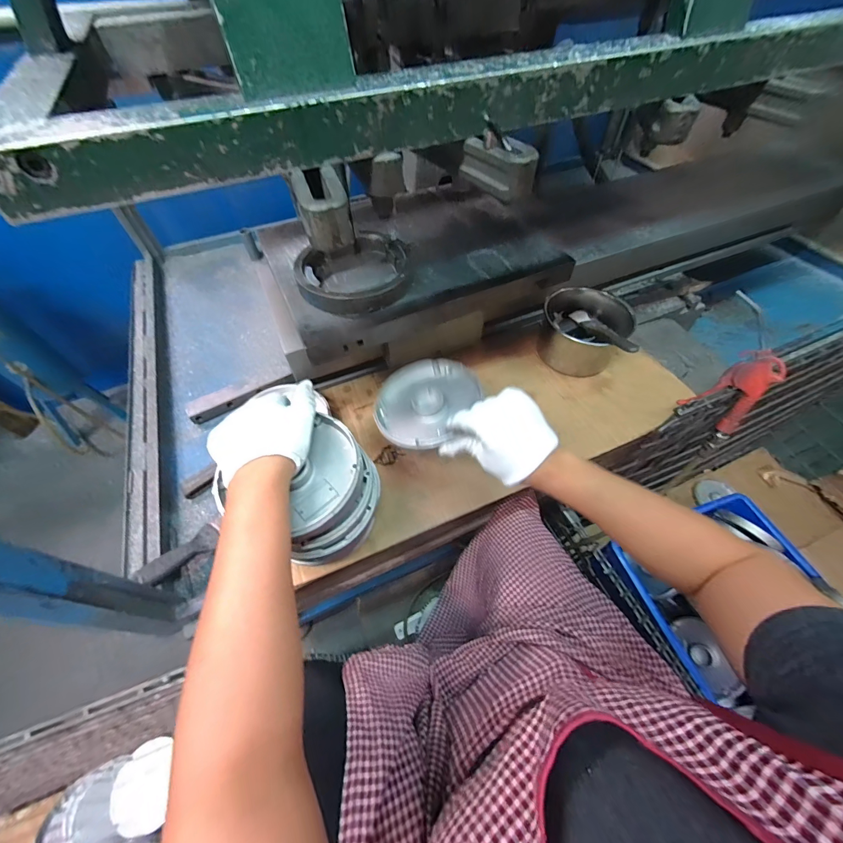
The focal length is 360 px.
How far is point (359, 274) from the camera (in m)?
0.49
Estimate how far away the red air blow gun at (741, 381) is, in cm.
52.6
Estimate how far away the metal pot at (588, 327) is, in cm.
64.2
